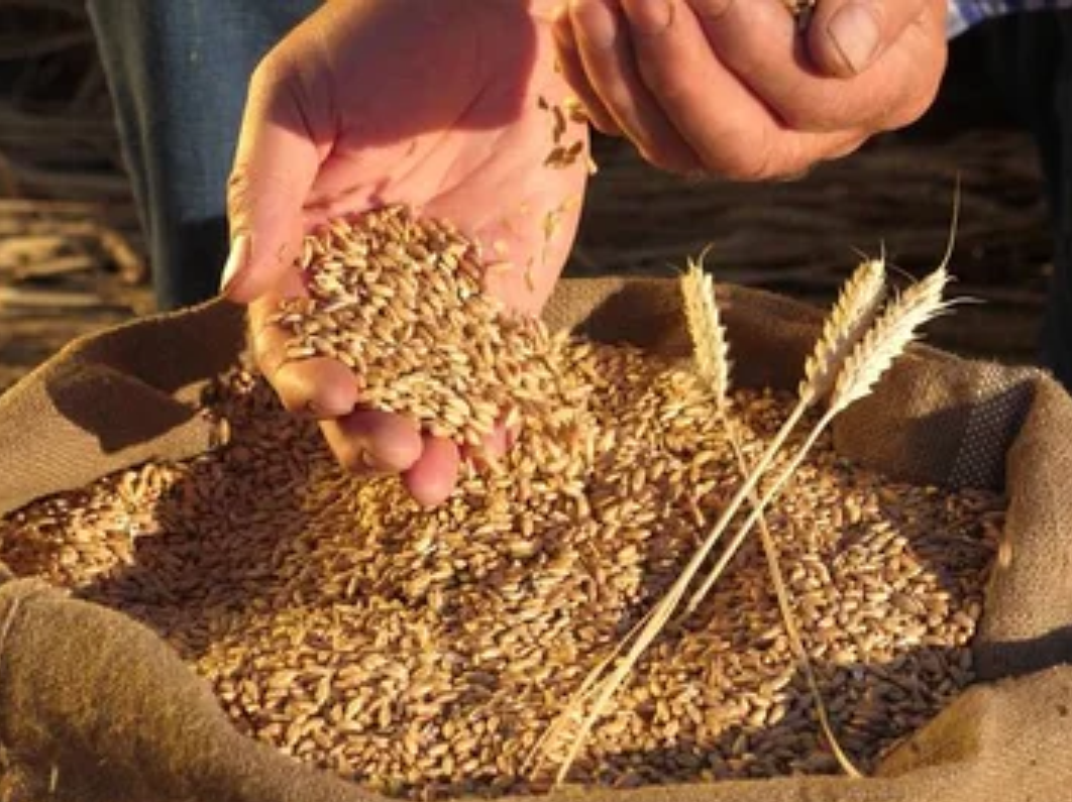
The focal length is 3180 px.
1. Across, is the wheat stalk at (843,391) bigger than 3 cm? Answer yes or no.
no
